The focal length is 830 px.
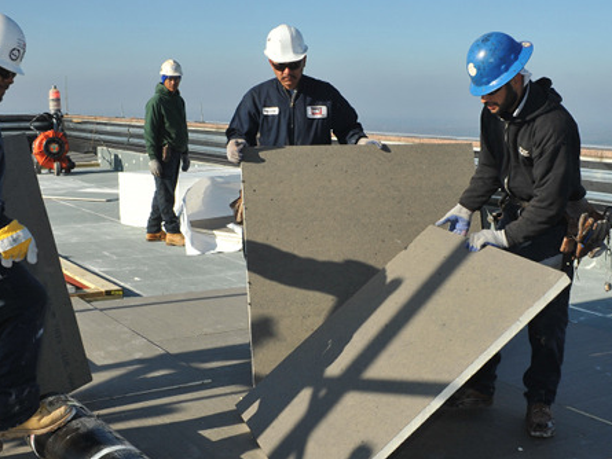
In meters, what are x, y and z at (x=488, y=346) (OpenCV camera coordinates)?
(0.76, 0.49, 3.37)

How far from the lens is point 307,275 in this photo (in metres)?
5.08

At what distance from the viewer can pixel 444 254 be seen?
13.7 feet

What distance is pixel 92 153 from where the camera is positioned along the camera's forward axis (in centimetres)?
2329

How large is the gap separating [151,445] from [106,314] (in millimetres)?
2770

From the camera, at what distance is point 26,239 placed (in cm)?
354

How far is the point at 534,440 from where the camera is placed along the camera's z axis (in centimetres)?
408

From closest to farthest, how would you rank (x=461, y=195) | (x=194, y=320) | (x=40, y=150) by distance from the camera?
(x=461, y=195) < (x=194, y=320) < (x=40, y=150)

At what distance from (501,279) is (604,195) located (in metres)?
5.37

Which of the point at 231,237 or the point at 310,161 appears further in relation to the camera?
the point at 231,237

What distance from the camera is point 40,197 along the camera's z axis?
505 centimetres

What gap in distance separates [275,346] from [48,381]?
1.30 meters

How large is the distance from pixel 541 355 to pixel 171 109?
7099 mm

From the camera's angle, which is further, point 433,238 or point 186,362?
point 186,362

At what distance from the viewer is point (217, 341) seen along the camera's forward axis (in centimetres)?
601

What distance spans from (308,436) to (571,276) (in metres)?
1.64

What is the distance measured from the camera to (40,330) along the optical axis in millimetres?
3900

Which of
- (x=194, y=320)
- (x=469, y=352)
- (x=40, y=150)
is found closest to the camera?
(x=469, y=352)

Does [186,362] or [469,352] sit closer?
[469,352]

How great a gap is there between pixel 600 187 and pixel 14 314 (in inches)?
257

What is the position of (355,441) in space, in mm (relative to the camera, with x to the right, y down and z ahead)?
(207, 887, 3424)

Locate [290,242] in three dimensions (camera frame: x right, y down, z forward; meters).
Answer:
(-0.09, 0.08, 5.05)

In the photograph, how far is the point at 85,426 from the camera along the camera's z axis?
3650 mm
